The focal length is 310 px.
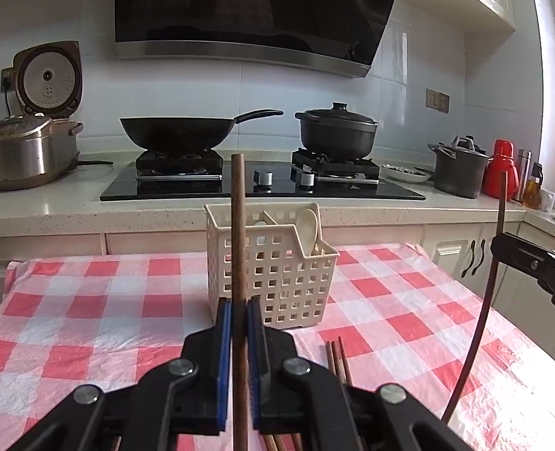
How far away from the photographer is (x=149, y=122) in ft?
2.072

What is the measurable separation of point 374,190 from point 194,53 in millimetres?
699

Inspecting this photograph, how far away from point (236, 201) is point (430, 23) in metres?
1.655

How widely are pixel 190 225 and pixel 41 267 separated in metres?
0.298

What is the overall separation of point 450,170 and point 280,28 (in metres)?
0.730

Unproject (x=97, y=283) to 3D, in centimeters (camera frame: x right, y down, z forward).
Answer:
(-28.7, 9.4, 42.8)

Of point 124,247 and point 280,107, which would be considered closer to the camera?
point 124,247

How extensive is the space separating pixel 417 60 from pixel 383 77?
24.9cm

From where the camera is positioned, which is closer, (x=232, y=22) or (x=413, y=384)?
(x=413, y=384)

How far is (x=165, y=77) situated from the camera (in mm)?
939

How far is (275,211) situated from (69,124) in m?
0.705

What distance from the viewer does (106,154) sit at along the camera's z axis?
951 mm

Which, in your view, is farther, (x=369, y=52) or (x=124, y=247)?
(x=369, y=52)

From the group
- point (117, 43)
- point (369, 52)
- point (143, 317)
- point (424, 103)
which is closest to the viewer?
point (143, 317)

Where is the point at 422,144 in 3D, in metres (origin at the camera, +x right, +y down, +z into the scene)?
(0.727, -0.396, 1.378)

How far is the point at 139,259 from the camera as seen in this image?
522mm

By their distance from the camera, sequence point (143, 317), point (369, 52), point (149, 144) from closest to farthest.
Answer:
point (143, 317) → point (149, 144) → point (369, 52)

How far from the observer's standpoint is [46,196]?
0.541 m

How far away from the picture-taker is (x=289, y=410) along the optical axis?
0.205ft

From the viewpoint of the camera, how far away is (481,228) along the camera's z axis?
84.6 centimetres

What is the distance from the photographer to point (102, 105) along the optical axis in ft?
2.948

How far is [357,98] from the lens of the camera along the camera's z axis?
3.910 feet

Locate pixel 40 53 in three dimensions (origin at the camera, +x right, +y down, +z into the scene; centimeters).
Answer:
(-72.5, -56.4, 64.5)
